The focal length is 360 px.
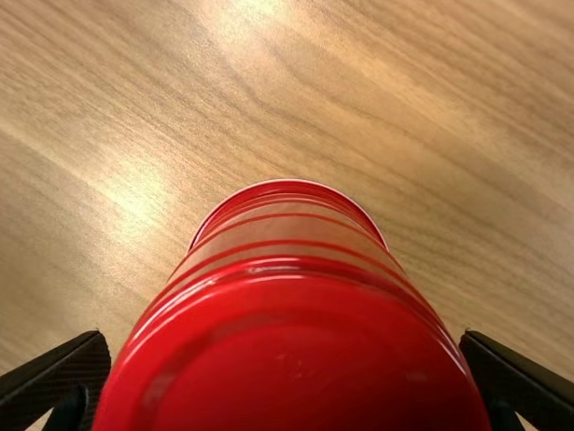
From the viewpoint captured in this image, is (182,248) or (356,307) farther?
(182,248)

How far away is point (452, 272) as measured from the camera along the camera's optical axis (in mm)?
167

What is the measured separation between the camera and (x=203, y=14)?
16.0 cm

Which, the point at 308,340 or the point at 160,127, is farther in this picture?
the point at 160,127

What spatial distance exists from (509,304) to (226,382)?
0.16 metres

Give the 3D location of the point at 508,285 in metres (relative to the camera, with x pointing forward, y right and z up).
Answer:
(0.167, 0.102, -0.033)

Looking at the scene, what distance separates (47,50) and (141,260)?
10.4cm

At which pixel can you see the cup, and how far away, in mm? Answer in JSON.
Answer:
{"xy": [287, 302], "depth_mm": 55}

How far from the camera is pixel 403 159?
0.16 meters

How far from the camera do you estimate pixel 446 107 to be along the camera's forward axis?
162 mm

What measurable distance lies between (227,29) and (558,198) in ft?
0.55

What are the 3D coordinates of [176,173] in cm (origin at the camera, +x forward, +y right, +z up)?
(16.4, -5.0, 1.9)

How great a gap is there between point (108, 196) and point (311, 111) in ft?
0.33

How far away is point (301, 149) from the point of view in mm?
164

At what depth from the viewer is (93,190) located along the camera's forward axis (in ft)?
0.54

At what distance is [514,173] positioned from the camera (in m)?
0.16

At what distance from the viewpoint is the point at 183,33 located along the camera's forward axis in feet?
0.53
